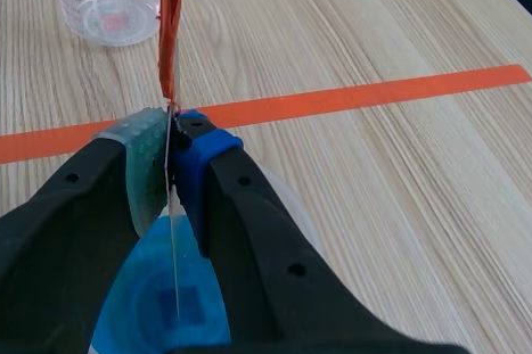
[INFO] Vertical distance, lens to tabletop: 24.0 cm
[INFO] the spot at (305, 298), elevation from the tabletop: 17.8 cm
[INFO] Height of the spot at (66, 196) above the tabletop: 16.3 cm
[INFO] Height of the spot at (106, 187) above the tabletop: 15.6 cm
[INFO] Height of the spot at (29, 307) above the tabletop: 16.4 cm
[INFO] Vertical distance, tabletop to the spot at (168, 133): 14.1 cm
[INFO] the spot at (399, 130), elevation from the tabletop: 0.0 cm
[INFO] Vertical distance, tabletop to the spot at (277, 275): 17.6 cm
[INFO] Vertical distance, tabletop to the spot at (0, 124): 0.0 cm
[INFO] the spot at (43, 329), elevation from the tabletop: 15.8 cm
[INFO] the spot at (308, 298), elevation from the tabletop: 17.8 cm
